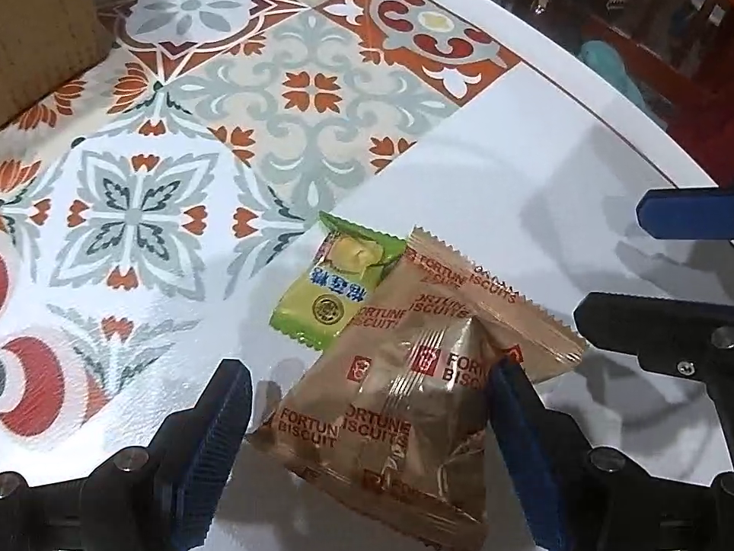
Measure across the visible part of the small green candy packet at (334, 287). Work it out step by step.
Actual span ≈ 4.3 cm
Edge pixels: (304, 346), (365, 228)
Apparent span = √((365 - 304)² + (346 - 228)²) = 133 px
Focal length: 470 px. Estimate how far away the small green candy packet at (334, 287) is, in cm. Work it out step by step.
Distance from the camera = focal length × actual span / apparent span = 470 × 4.3 / 133 = 15.2 cm
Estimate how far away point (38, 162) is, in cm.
15.9
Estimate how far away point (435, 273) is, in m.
0.131
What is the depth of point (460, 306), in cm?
11.8
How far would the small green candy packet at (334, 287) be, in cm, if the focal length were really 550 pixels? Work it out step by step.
Distance from the camera = focal length × actual span / apparent span = 550 × 4.3 / 133 = 17.8 cm
